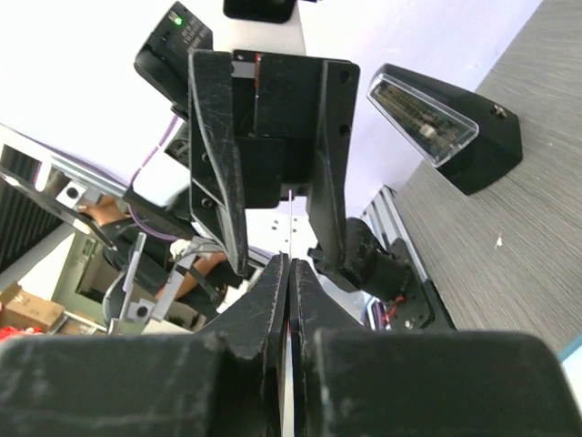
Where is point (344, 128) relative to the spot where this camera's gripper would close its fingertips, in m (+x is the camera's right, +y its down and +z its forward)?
(0.033, -0.071, 0.086)

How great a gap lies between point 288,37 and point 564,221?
1.060ft

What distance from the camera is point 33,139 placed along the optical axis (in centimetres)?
80.8

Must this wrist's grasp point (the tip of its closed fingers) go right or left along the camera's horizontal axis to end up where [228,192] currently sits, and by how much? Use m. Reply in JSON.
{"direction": "left", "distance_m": 0.031}

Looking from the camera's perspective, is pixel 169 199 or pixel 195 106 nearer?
pixel 195 106

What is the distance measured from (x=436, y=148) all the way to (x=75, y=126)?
701 mm

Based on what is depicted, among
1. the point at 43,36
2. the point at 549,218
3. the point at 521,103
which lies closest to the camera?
the point at 549,218

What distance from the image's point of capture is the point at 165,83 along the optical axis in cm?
31.0

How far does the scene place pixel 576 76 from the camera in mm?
462

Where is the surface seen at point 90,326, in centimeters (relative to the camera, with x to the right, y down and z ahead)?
(-208.8, 112.3, 409.3)

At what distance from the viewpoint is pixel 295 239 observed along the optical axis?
546mm

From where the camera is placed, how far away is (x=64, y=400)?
0.031 metres

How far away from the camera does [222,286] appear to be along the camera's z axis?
1.572m

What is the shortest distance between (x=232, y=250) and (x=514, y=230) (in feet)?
1.186

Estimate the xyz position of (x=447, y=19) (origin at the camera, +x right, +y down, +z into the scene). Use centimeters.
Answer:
(27.5, -34.8, 68.0)

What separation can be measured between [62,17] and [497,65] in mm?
767

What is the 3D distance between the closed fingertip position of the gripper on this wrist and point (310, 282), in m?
0.039

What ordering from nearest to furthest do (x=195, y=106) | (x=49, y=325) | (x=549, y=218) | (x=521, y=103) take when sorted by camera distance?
(x=195, y=106), (x=549, y=218), (x=521, y=103), (x=49, y=325)

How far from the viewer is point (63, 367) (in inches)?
1.28

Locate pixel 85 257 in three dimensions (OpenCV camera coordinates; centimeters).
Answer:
(-218.1, 40.9, 416.9)

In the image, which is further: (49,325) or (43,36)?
(49,325)

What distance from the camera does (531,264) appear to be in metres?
0.389

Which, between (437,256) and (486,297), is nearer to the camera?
(486,297)

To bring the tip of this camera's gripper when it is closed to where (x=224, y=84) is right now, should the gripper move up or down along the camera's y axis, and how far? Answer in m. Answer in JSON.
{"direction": "up", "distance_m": 0.090}

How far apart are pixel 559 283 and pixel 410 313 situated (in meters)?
0.201

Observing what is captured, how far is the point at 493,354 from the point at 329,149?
7.93 inches

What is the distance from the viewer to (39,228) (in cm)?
406.2
